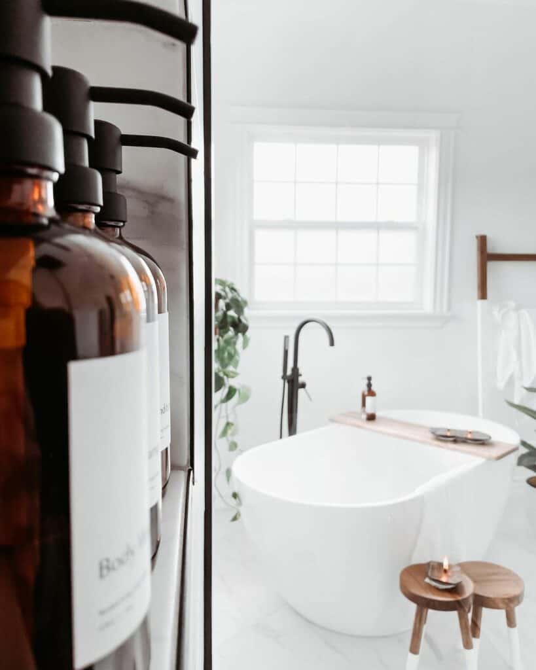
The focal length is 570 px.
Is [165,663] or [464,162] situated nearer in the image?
[165,663]

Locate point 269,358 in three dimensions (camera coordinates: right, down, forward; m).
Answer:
(0.01, 0.13, 3.11)

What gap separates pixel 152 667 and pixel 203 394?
1.59ft

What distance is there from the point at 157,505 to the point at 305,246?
9.64 ft

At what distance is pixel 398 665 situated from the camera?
185 cm

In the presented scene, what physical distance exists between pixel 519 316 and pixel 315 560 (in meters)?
1.91

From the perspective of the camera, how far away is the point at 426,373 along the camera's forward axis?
3.25m

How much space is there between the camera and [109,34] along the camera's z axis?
0.44 metres

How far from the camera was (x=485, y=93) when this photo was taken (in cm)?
313

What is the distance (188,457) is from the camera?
498 millimetres

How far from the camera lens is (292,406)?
8.26 ft

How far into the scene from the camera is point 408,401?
3.26 m

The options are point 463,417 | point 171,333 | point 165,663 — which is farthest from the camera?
point 463,417

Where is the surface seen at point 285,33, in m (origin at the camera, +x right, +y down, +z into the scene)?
(0.09, -1.56, 2.94)

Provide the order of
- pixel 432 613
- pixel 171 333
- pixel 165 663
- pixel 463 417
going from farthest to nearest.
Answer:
pixel 463 417, pixel 432 613, pixel 171 333, pixel 165 663

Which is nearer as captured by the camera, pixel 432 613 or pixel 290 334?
pixel 432 613

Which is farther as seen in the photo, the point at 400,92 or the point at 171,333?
the point at 400,92

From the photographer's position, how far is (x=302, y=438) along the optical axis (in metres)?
2.63

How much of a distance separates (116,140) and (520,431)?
344 cm

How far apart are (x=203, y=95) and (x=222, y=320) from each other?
1.84m

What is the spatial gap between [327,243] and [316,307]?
1.20ft

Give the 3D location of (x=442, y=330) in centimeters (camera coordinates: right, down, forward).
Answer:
(100, -2, 324)

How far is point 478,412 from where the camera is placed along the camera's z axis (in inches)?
130
